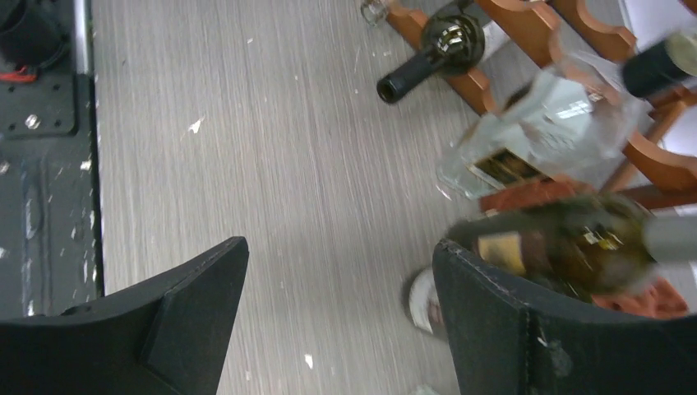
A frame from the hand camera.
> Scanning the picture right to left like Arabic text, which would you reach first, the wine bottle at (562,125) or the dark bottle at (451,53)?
The wine bottle
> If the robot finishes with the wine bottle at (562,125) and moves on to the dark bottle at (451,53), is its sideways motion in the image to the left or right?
Left
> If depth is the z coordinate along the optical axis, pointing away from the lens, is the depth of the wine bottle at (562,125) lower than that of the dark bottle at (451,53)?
Yes
